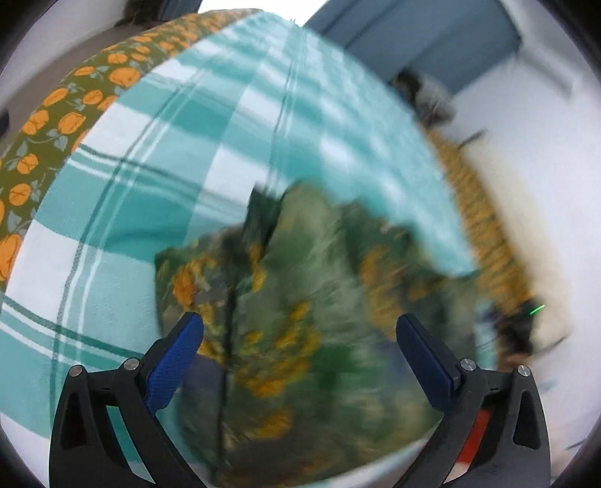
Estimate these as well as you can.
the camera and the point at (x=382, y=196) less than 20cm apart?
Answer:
no
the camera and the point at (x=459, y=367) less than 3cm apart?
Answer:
no
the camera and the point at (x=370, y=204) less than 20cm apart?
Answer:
no
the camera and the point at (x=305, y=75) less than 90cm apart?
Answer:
yes
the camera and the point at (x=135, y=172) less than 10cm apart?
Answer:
no
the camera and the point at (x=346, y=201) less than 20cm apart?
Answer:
no
